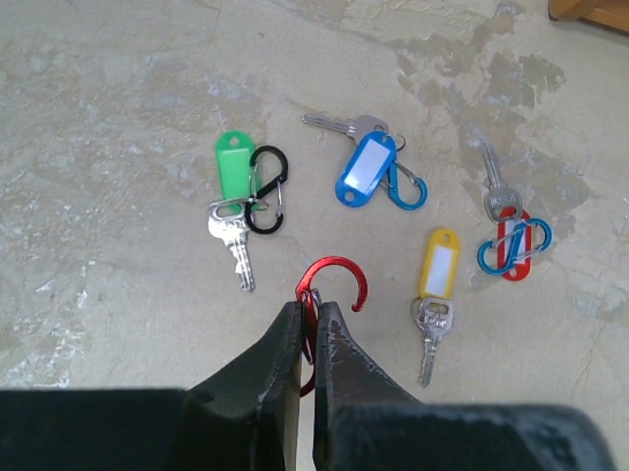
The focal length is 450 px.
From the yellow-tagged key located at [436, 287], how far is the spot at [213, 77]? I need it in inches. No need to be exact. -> 7
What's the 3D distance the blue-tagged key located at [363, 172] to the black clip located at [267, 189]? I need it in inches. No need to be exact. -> 2
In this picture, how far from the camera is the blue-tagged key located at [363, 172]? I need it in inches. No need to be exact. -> 10
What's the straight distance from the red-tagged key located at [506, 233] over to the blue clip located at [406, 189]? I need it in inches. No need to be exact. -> 3
